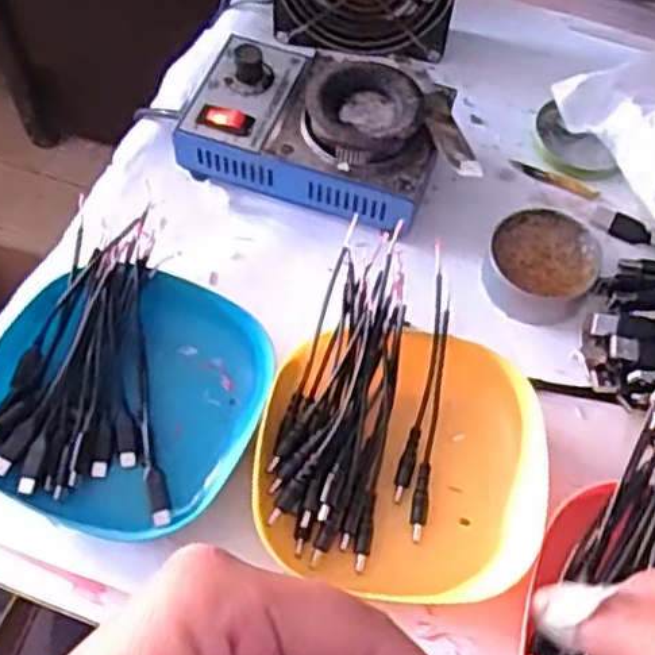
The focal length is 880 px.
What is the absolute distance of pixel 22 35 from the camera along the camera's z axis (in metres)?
1.112

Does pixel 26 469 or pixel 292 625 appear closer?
pixel 292 625

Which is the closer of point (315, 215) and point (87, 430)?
point (87, 430)

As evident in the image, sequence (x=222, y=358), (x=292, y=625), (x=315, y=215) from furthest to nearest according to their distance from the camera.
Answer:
1. (x=315, y=215)
2. (x=222, y=358)
3. (x=292, y=625)

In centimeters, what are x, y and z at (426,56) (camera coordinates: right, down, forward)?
(6.8, -18.7, 60.0)

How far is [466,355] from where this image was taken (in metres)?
0.459

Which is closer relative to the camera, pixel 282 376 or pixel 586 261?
pixel 282 376

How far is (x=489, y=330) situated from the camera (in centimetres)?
50.1

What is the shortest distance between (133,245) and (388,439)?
0.566 feet

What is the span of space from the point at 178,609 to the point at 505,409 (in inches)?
11.24

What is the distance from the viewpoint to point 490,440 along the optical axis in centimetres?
45.1

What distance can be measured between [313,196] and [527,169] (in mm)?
147

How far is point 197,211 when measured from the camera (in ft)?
1.773

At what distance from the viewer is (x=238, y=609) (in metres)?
0.202

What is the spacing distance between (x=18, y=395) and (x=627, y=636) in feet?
1.144

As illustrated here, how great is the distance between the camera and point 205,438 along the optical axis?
0.456m

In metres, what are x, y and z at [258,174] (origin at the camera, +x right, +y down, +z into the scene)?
(-0.041, -0.090, 0.516)

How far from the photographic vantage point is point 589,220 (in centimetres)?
54.1

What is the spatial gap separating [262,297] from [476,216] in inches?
5.66

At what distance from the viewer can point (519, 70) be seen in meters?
0.608

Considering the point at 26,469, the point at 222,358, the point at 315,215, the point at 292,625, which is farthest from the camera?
the point at 315,215

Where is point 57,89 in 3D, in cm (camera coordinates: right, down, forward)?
(-36.0, -31.7, 117.3)

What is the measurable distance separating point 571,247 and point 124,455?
10.89 inches
